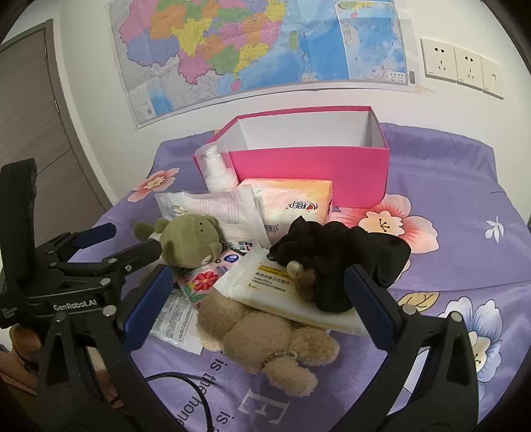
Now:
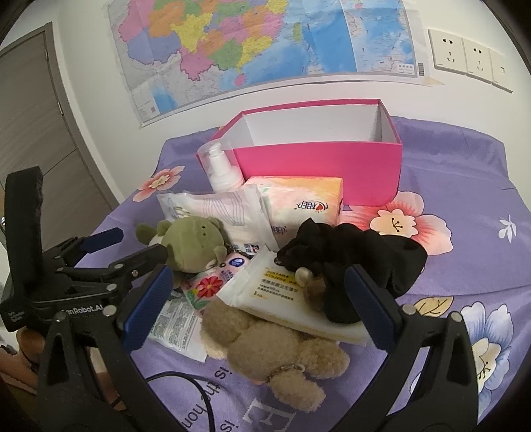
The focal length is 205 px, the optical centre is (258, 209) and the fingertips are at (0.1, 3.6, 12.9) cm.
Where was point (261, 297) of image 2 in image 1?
[255, 289]
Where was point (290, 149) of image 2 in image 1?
[283, 152]
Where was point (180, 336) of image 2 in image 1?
[176, 330]
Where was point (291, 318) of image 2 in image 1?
[283, 308]
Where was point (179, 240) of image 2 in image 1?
[178, 238]
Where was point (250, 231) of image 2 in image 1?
[244, 229]
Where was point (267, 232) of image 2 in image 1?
[260, 230]
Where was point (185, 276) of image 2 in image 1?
[182, 272]
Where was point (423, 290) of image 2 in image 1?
[410, 286]
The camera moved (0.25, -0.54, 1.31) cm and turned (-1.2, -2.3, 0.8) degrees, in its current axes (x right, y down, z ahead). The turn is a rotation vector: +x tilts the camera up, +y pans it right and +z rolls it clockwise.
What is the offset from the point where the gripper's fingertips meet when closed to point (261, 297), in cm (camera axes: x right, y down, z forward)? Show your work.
Same point in image 1: (255, 289)
Lens distortion: too large to triangulate
Depth ≈ 13.8 cm
Right of the camera ≈ 0.2 cm
Down from the camera ≈ 6.3 cm
From the fingertips = (right, down, depth) − fingertips = (0.2, 6.3, 13.8) − (0.1, 3.6, 12.9) = (0.1, 2.7, 0.9) cm
If I closed now, would that point be between the fingertips? no
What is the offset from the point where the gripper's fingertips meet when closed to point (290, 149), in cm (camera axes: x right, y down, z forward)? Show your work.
Same point in image 1: (283, 152)
Lens distortion: small
With the camera's turn undone = (283, 152) rotated by (1.2, 2.3, -0.8) degrees = (291, 147)
Disparity in y = 147 − 149 = -2 px, too small to triangulate
Depth ≈ 23.7 cm
Right of the camera ≈ 3.8 cm
Down from the camera ≈ -7.2 cm
From the fingertips = (right, down, depth) − fingertips = (3.8, -7.2, 23.7) − (0.1, 3.6, 12.9) = (3.7, -10.8, 10.8) cm
If I closed now, would that point be between the fingertips? no
